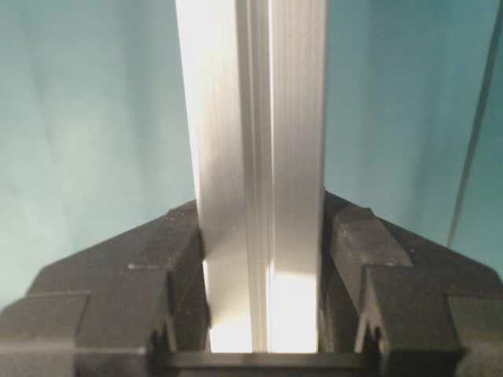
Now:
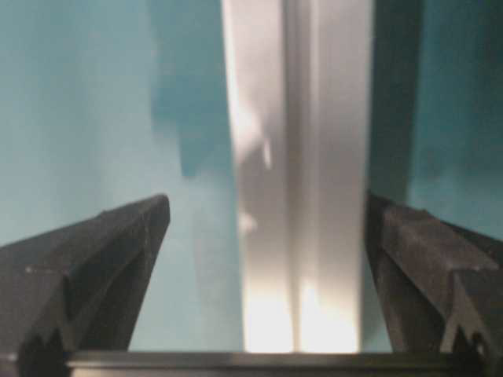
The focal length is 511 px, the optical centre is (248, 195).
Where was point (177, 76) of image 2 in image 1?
out of view
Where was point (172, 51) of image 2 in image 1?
out of view
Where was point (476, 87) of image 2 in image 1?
out of view
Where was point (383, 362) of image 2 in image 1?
on the gripper
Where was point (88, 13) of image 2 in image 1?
out of view
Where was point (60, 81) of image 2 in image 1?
out of view
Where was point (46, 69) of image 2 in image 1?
out of view
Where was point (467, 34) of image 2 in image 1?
out of view
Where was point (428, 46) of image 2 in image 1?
out of view
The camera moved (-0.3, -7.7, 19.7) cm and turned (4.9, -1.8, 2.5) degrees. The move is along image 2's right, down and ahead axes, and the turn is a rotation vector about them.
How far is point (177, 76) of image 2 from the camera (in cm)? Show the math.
In image 1: out of view, so can't triangulate
Estimated depth ≈ 16.6 cm
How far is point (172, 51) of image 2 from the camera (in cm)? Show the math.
In image 1: out of view, so can't triangulate
Estimated depth ≈ 16.2 cm
